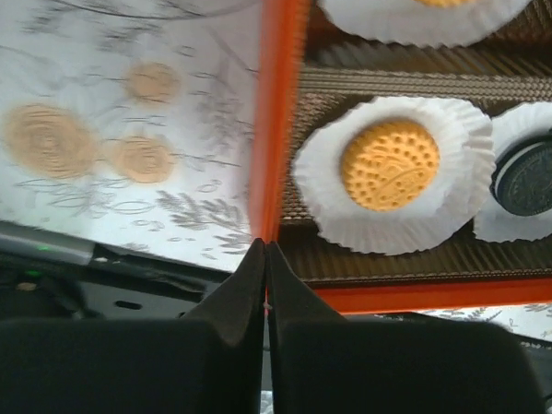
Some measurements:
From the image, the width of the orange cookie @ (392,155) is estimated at 4.7 cm.
